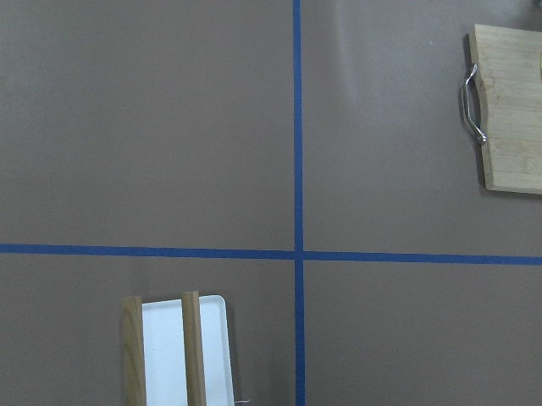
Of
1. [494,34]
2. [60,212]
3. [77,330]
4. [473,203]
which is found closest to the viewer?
[77,330]

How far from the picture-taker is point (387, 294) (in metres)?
0.450

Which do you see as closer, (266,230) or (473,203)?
(266,230)

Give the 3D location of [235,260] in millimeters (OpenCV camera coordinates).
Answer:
(-41, 62, 444)

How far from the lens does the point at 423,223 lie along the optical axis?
18.73 inches

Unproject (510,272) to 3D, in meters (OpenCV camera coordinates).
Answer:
(0.285, 0.081, 0.469)

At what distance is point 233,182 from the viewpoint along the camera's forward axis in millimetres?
468

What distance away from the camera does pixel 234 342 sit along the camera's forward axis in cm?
42.1

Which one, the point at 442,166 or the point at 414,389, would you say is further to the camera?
the point at 442,166

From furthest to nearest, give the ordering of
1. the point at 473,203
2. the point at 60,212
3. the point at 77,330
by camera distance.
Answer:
the point at 473,203, the point at 60,212, the point at 77,330

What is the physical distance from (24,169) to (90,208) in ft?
0.296

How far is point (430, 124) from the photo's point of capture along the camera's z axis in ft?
1.681

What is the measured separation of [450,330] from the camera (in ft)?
1.460

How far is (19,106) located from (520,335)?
64.6cm

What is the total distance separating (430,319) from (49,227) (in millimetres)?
439

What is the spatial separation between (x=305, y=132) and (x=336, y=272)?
177 mm

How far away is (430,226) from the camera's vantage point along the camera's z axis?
18.73 inches

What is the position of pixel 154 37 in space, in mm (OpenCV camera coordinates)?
(-151, -217, 510)

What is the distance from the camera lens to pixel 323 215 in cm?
46.8

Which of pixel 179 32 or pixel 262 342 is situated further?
pixel 179 32

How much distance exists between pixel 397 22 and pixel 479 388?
47.7cm

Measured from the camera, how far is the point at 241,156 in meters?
0.477

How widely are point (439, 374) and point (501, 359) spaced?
7.7cm
